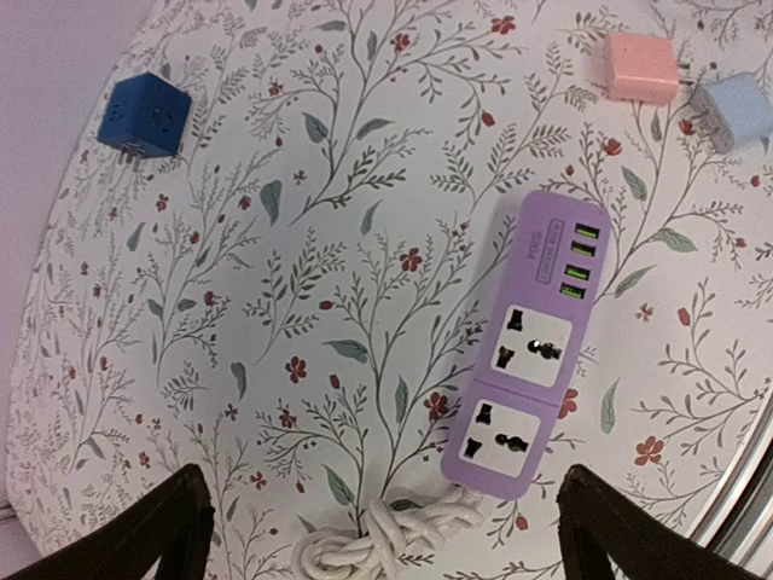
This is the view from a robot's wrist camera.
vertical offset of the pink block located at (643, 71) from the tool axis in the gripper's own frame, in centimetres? In the gripper's own frame, the vertical correction needed to align with the pink block located at (643, 71) is 12 cm up.
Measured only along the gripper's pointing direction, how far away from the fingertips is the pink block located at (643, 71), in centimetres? The fingertips would draw even with the pink block located at (643, 71) after a forward move of 16 cm.
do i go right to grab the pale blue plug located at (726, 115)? yes
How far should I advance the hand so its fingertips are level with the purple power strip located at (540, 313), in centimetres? The axial distance from the jaws to the purple power strip located at (540, 313) is 11 cm.
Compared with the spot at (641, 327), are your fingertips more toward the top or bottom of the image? The fingertips are closer to the bottom edge than the spot at (641, 327).
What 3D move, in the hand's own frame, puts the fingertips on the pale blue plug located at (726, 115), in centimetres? The TCP reaches the pale blue plug located at (726, 115) after a tool-frame translation of 20 cm right, 10 cm up and 13 cm forward.
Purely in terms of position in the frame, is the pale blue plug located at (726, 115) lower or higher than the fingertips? In the frame, the pale blue plug located at (726, 115) appears higher than the fingertips.
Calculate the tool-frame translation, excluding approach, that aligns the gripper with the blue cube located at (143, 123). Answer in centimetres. To center the blue cube located at (143, 123) on the tool axis, the gripper moves 20 cm left and 9 cm up.
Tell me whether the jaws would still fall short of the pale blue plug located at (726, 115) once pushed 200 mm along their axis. no
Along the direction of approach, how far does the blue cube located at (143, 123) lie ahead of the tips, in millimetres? The forward distance from the fingertips along the gripper's axis to the blue cube located at (143, 123) is 253 mm.
